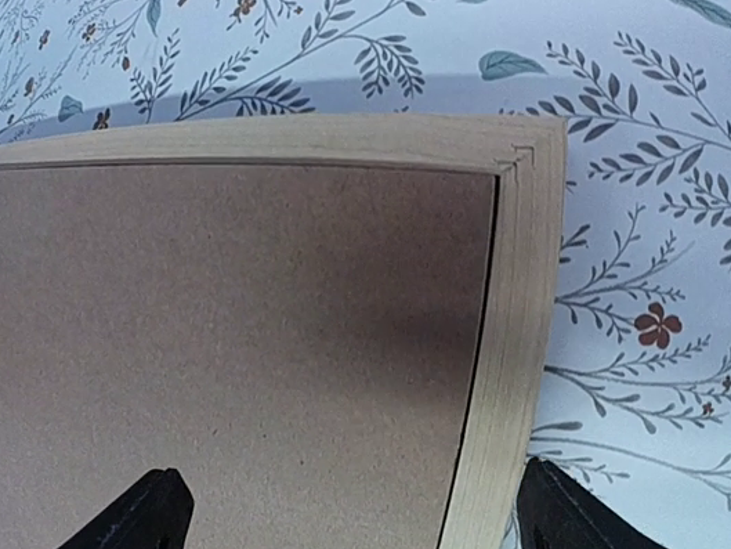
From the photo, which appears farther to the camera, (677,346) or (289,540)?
(289,540)

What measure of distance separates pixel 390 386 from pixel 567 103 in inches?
4.17

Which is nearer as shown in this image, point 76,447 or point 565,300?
point 565,300

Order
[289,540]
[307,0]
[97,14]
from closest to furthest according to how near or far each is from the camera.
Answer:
[289,540] → [307,0] → [97,14]

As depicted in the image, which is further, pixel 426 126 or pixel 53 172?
pixel 53 172

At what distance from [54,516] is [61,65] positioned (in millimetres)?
289

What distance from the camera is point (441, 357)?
0.128 metres

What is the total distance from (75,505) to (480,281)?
0.751 ft

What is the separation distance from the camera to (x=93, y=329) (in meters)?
0.182

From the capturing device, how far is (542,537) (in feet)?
0.278

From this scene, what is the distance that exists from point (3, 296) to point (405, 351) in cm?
24.0

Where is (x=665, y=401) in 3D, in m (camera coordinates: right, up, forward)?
(0.094, -0.040, 0.124)

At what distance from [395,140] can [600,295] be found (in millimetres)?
78

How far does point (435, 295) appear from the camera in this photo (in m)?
0.128

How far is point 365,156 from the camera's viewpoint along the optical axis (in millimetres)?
135

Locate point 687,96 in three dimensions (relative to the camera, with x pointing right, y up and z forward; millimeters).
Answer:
(106, 57, 122)

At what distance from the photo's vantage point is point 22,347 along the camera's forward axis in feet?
0.691

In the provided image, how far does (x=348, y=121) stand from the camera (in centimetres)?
13.8

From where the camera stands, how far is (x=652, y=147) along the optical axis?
5.01 inches

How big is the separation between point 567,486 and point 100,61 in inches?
11.95

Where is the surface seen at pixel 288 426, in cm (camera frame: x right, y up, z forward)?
(-2.5, -4.9, 14.5)

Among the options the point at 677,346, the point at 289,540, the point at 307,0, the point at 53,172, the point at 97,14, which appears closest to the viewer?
the point at 677,346

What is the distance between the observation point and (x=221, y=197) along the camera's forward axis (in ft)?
0.506
